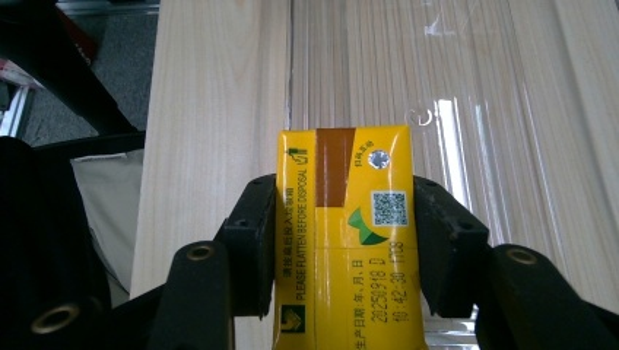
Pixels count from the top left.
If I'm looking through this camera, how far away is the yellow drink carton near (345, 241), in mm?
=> 76 mm.
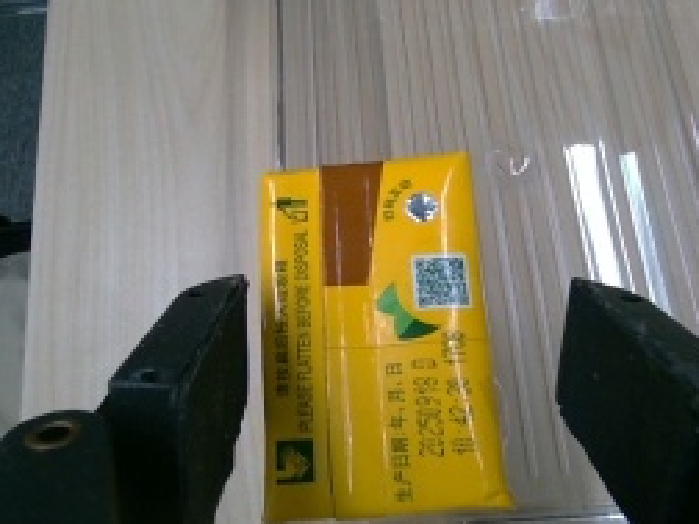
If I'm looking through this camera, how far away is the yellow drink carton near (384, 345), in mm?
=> 101 mm.
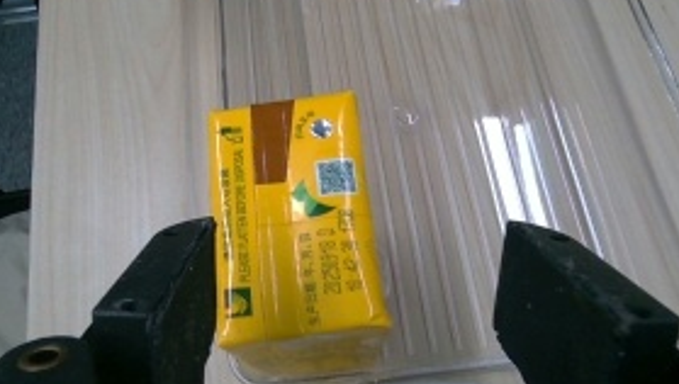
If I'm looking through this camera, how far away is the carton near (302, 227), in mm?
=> 126 mm.
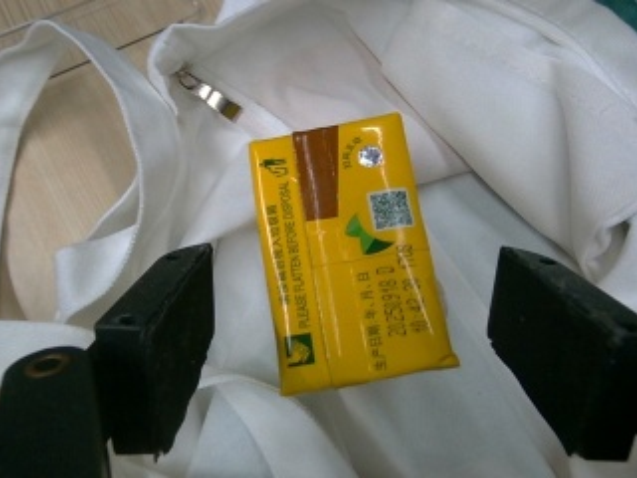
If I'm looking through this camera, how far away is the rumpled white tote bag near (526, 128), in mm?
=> 195 mm.
